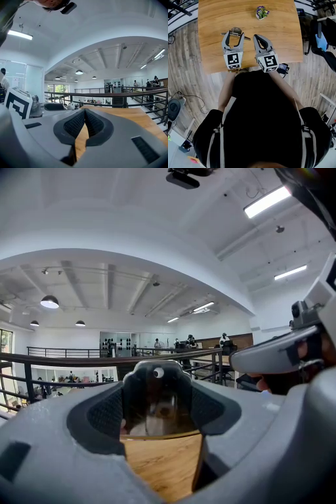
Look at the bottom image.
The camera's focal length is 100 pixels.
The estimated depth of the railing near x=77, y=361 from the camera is 2.1 feet.
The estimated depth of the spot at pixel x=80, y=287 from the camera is 9.1 feet.
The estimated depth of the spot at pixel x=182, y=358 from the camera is 4.0 feet.
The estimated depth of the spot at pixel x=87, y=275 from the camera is 7.8 feet.
